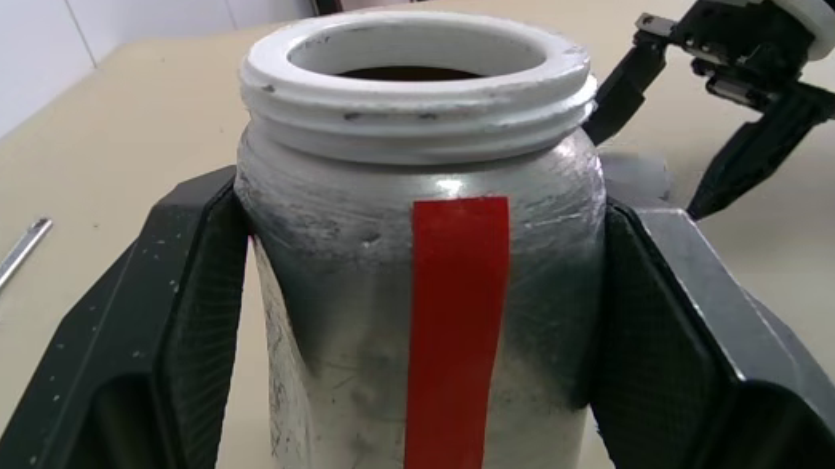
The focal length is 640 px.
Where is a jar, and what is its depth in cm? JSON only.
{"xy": [423, 288], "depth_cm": 6.6}
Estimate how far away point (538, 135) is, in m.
0.069
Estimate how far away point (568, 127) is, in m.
0.071
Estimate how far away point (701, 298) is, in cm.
6.3
